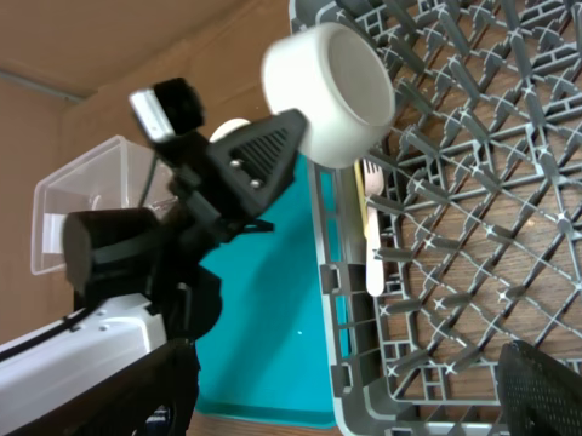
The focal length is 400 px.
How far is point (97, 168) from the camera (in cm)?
71.8
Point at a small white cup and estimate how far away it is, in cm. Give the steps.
Position in the image: (324, 76)
Endpoints: (290, 36), (370, 147)
Apparent span = √((370 − 290)² + (147 − 36)²) = 137 px
True span ≈ 10.2 cm
Distance from the camera = focal length × true span / apparent span = 400 × 10.2 / 137 = 29.8 cm
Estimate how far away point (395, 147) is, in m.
0.466
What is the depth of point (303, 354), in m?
0.503
